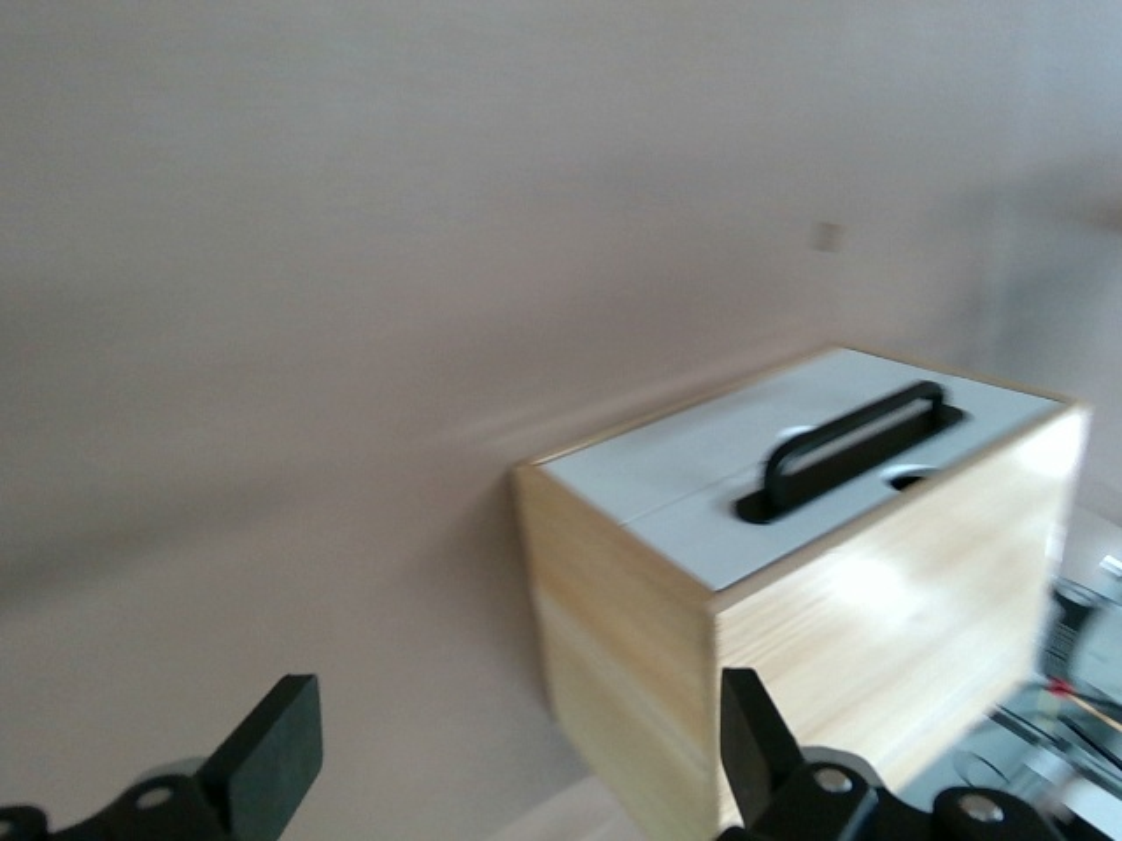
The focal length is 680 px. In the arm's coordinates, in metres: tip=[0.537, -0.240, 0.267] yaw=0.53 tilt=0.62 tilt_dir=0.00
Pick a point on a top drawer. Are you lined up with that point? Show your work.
Top drawer: pixel (737, 552)
Going straight down, the gripper lands at: (289, 388)
Gap right in the image ~ 0.172 m
Gap up in the image ~ -0.074 m
Image right, in the arm's axes = (cos(yaw), sin(yaw)) = (cos(0.53), sin(0.53)) = (0.863, 0.506)
Image up, in the arm's axes = (-sin(yaw), cos(yaw)) = (-0.506, 0.863)
Move = gap right * image right + gap up * image up = 0.172 * (0.863, 0.506) + (-0.074) * (-0.506, 0.863) = (0.186, 0.023) m
Target = tip + move = (0.537, -0.240) + (0.186, 0.023) = (0.723, -0.217) m
Length of the move = sqrt(0.186**2 + 0.023**2) = 0.187 m
Lined up (within 0.02 m)? 0.187 >= 0.02, so no
